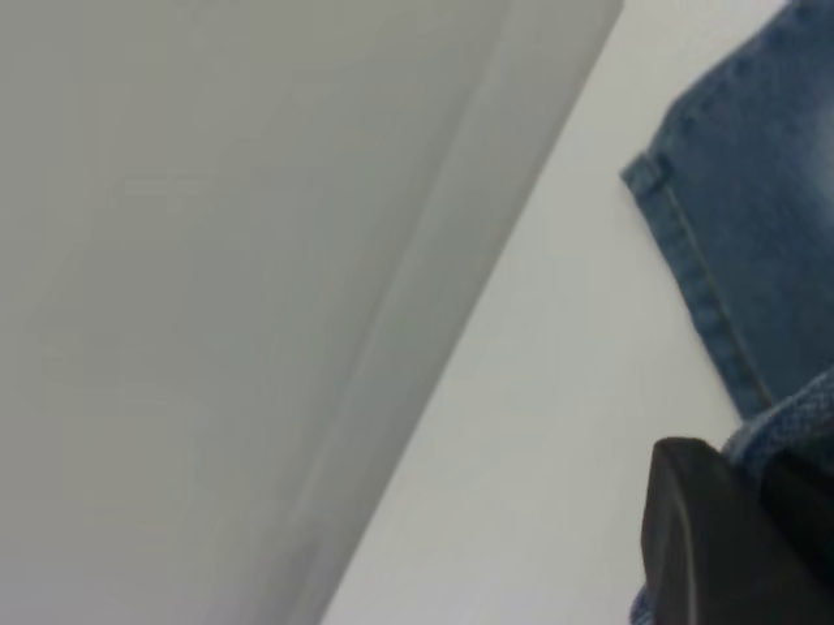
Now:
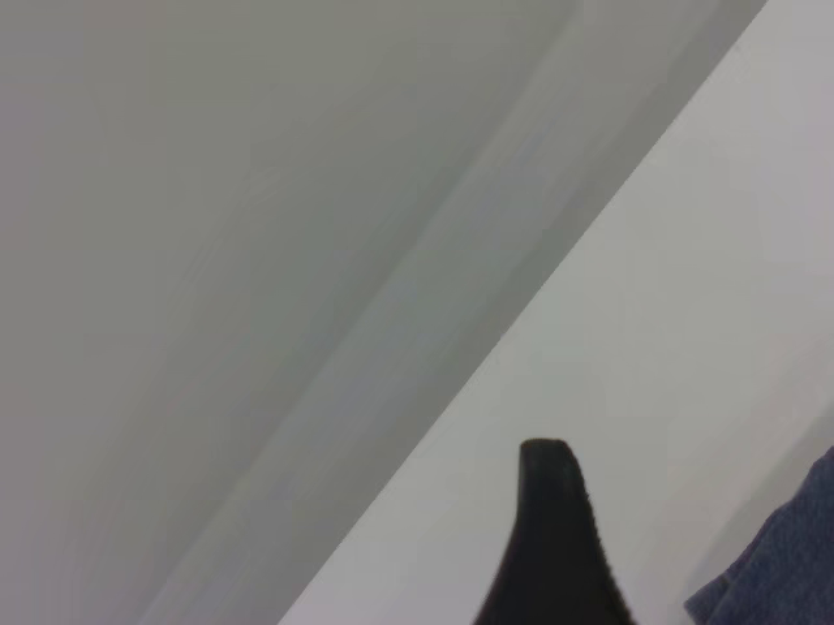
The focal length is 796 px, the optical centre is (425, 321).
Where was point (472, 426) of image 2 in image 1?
[545, 223]
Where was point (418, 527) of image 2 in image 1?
[519, 305]
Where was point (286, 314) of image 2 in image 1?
[391, 178]
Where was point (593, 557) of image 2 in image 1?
on the gripper
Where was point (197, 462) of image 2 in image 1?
[350, 304]
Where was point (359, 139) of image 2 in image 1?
[419, 28]
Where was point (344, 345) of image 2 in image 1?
[440, 195]
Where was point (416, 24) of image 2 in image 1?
out of view
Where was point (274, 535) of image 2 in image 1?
[417, 345]
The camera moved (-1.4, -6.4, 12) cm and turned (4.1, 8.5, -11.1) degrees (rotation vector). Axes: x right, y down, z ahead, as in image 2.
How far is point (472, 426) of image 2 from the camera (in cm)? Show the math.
In image 1: (545, 223)
Lens distortion: small
With the camera's turn undone = (545, 223) rotated by (-4.1, -8.5, 11.1) degrees = (437, 294)
Parallax in y = 294 - 426 = -132 px
Pixels from centre = 294 - 321 = -27 px
Depth = (focal length · move down - pixels from centre · move ahead) / parallax = (796 · (-6.4) - (-27) · 12) / (-132) = (-5094.4 - (-324)) / (-132) = -4770.4 / (-132) = 36.1 cm
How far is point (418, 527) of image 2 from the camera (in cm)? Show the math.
In image 1: (519, 305)
Lens distortion: small
With the camera's turn undone = (519, 305) rotated by (-4.1, -8.5, 11.1) degrees = (397, 369)
Parallax in y = 369 - 527 = -158 px
Pixels from centre = 369 - 321 = 48 px
Depth = (focal length · move down - pixels from centre · move ahead) / parallax = (796 · (-6.4) - 48 · 12) / (-158) = (-5094.4 - 576) / (-158) = -5670.4 / (-158) = 35.9 cm
